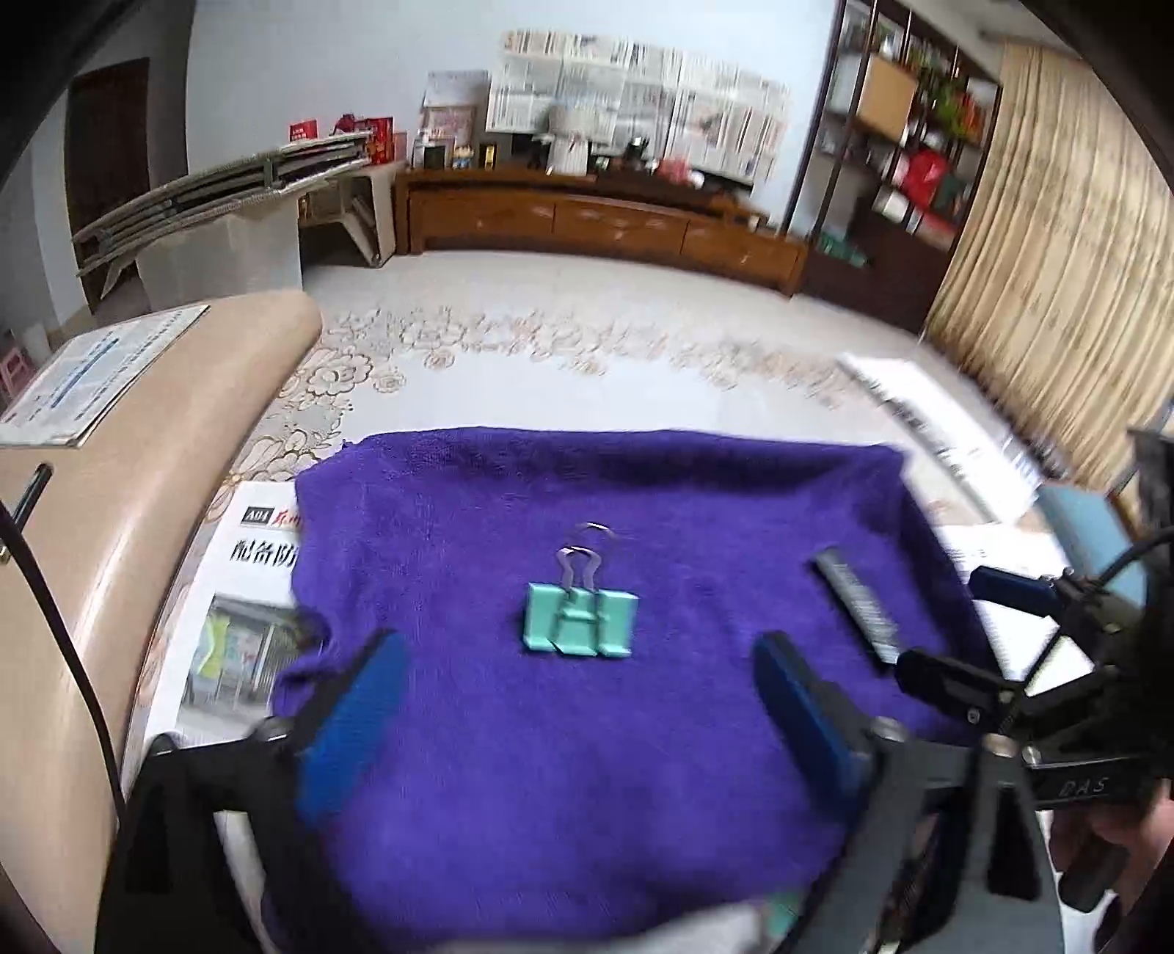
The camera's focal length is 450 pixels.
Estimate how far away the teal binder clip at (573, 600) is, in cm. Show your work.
Real size ~ 4.3 cm
Opposite edges: (528, 594), (635, 608)
Size in the image = sqrt((635 - 528)**2 + (608 - 594)**2) = 108 px
Distance = focal length * real size / size in the image = 450 * 4.3 / 108 = 17.9 cm
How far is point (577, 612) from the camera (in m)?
0.18
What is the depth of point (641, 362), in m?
0.35
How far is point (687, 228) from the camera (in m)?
1.62
